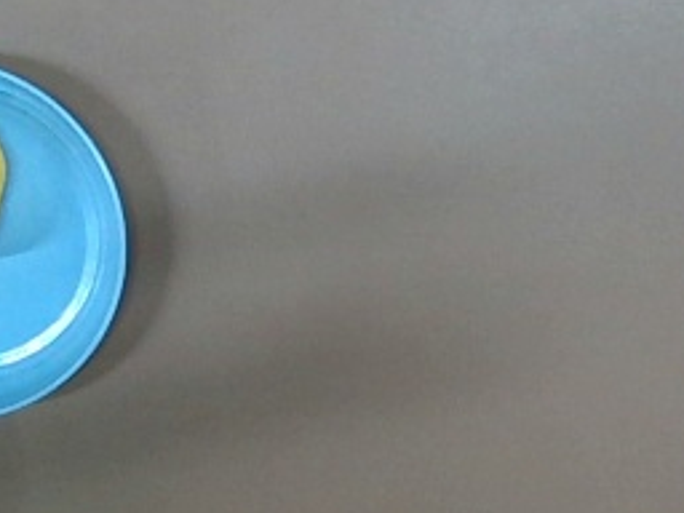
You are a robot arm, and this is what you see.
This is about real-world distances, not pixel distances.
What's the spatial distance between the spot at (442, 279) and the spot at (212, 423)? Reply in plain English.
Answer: 6.0 inches
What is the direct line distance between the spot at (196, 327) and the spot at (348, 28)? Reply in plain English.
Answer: Straight line: 7.3 inches.
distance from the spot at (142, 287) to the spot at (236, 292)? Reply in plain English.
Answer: Just about 2.0 inches.
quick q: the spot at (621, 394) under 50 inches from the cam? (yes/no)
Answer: Yes.
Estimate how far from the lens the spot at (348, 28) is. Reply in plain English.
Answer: About 21.8 inches.
